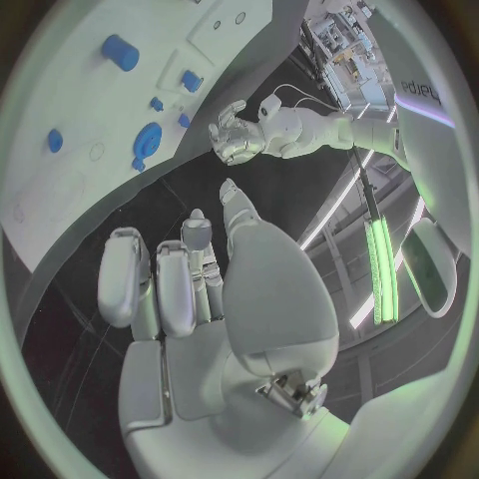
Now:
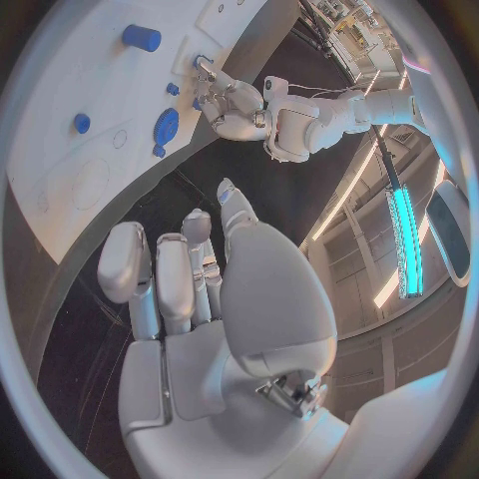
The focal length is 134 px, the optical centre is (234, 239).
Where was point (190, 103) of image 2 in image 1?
[175, 119]
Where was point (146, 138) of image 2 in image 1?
[125, 151]
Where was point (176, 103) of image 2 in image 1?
[159, 118]
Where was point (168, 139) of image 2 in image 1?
[148, 153]
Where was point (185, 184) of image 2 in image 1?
[166, 194]
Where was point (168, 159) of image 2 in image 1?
[147, 172]
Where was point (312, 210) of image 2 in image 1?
[292, 232]
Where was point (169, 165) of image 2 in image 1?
[148, 178]
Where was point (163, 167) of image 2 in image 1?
[141, 180]
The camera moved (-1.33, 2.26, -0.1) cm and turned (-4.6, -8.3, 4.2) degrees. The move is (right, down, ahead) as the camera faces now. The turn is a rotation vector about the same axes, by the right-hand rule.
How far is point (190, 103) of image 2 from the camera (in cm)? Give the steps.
Same point in image 1: (175, 119)
Lens distortion: too large to triangulate
Depth ≈ 22.9 cm
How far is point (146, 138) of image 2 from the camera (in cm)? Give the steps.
Same point in image 1: (125, 151)
Lens distortion: too large to triangulate
Depth ≈ 17.8 cm
